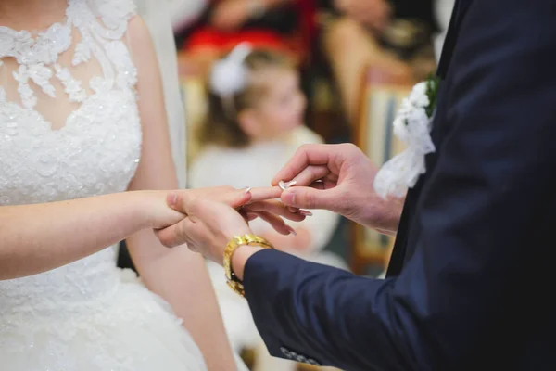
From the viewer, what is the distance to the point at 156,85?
1376 mm

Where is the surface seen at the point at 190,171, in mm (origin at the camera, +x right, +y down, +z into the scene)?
(-409, -67, 2975)

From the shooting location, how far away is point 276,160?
290 cm

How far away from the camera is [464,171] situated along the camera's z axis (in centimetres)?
75

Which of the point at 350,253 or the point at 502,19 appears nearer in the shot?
the point at 502,19

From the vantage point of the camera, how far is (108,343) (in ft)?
3.84

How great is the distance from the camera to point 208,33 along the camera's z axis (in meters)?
3.03

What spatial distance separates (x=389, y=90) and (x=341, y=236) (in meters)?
0.75

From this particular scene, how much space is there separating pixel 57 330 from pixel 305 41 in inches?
84.9

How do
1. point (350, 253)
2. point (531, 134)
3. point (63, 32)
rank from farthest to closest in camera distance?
point (350, 253), point (63, 32), point (531, 134)

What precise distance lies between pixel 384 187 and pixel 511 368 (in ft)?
0.97

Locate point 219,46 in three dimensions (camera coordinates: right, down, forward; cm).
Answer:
(-28, -65, 301)

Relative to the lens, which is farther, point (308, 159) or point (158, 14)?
point (158, 14)

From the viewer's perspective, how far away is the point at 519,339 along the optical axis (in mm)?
789

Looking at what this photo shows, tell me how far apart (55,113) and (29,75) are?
89 millimetres

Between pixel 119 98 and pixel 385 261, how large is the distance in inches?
67.2

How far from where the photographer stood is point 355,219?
1259 millimetres

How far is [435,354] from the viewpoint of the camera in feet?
2.54

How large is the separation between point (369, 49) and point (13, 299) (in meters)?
2.14

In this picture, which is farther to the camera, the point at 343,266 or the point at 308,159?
the point at 343,266

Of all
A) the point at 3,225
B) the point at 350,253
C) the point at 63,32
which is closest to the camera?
the point at 3,225

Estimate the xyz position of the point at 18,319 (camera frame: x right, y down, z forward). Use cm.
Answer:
(-48, 25, 118)

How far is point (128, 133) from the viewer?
129cm
